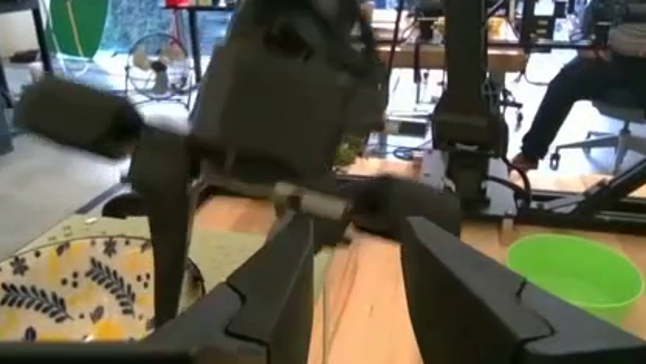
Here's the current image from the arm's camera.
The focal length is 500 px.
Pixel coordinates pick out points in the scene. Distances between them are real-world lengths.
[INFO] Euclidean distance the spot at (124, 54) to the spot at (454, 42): 4.5 metres
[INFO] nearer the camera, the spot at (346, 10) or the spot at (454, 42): the spot at (346, 10)
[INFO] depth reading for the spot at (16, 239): 2.3 metres
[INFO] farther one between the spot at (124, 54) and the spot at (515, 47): the spot at (124, 54)
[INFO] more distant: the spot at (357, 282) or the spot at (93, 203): the spot at (93, 203)
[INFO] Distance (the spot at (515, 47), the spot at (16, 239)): 2.3 metres
